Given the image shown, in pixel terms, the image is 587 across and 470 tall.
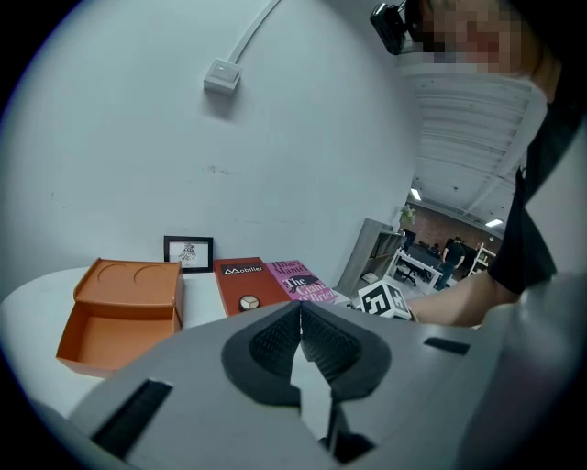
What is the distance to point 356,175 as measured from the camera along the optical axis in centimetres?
70.7

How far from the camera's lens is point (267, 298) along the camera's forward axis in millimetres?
344

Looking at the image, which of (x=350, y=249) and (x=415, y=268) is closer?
(x=350, y=249)

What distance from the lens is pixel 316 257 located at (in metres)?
0.78

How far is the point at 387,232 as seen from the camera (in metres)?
0.96

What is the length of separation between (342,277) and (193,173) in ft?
3.77

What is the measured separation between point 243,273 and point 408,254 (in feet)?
12.52

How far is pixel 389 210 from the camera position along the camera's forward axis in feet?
3.86

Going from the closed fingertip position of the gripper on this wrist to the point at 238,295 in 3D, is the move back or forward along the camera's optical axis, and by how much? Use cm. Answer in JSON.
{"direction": "forward", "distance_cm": 21.4}

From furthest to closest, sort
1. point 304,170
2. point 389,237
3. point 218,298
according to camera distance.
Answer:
1. point 389,237
2. point 304,170
3. point 218,298

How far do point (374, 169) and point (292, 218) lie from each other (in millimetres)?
679

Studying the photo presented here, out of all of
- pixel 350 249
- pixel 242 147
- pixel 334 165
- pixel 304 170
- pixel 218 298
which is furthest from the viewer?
pixel 350 249

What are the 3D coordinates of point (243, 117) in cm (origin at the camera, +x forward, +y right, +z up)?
(32.7, -15.3, 35.1)

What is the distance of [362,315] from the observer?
0.242 feet

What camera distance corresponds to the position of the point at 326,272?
908mm

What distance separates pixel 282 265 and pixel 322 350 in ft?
1.51

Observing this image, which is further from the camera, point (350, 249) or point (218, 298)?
point (350, 249)

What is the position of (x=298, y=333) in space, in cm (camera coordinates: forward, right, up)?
(9.4, 0.3, -7.7)

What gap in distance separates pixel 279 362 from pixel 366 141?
93.9cm

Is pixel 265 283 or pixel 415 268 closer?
pixel 265 283

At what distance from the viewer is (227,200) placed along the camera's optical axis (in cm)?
40.8

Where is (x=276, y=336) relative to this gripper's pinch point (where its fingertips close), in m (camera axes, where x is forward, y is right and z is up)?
(-0.040, -0.019, -0.007)

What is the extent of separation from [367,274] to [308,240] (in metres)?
1.04

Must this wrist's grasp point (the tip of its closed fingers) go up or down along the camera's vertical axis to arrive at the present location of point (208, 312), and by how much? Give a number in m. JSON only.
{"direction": "down", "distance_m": 0.137}

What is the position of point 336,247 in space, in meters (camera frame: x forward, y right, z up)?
(0.855, 0.261, -0.082)

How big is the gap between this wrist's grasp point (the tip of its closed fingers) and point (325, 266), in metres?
0.80

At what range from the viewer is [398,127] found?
0.79 m
